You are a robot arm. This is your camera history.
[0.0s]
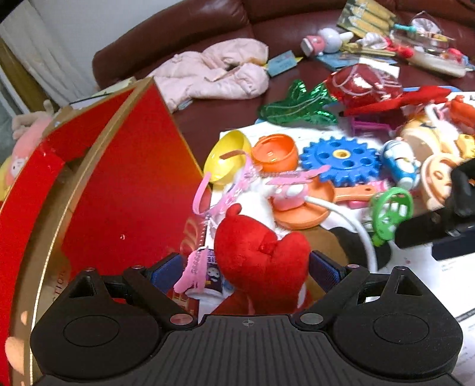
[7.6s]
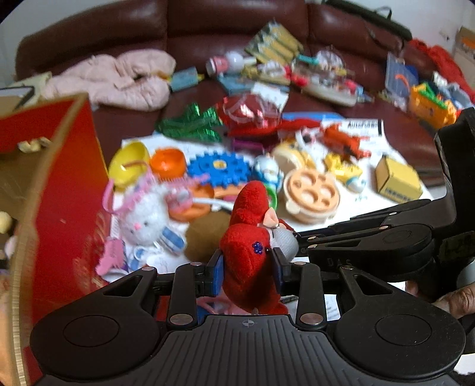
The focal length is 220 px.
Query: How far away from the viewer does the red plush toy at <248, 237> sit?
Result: It's 13.6 cm away.
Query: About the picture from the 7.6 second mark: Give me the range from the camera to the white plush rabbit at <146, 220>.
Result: Around 29.3 cm.
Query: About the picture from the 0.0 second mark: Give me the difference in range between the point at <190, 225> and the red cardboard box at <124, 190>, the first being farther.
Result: That's about 11.8 cm.
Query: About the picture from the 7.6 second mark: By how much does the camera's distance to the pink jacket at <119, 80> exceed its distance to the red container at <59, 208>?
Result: The pink jacket at <119, 80> is 47.5 cm farther back.
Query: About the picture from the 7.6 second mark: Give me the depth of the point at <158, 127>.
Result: It's 48.4 cm away.
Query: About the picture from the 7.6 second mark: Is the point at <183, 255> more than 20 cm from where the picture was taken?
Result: Yes.
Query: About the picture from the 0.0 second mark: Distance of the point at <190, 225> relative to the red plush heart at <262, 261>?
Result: Somewhere around 14.9 cm.
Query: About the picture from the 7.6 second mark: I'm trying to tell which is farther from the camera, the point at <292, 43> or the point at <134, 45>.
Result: I think the point at <292, 43>.
